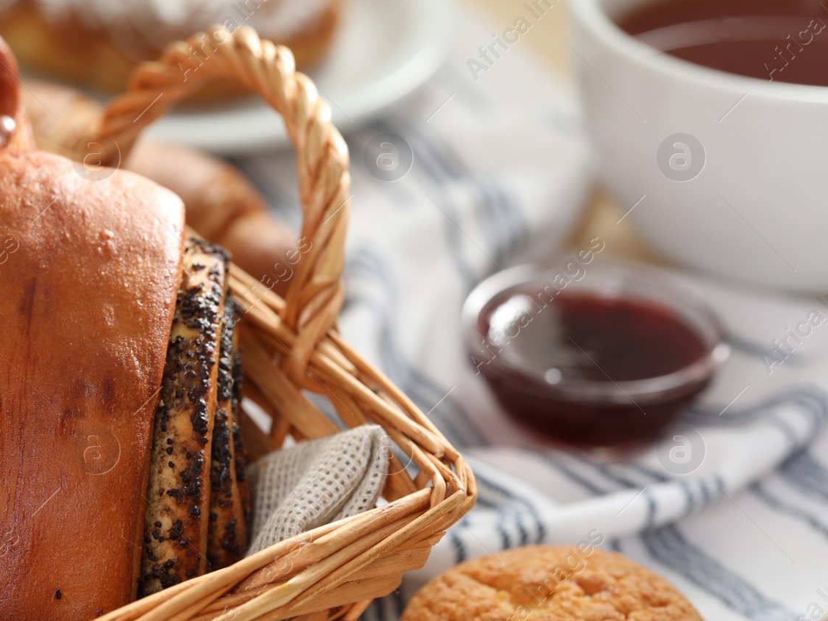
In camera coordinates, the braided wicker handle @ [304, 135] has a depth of 39 cm.
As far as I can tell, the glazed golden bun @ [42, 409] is 35 cm from the camera.
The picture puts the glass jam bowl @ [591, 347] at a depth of 48 cm.
